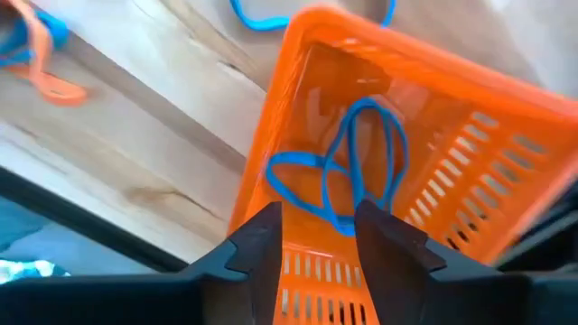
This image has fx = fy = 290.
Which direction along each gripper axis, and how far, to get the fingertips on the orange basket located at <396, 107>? You'd move 4.1 centimetres right, 2.9 centimetres up and 5.3 centimetres forward.
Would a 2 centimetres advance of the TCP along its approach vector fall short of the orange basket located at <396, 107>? yes
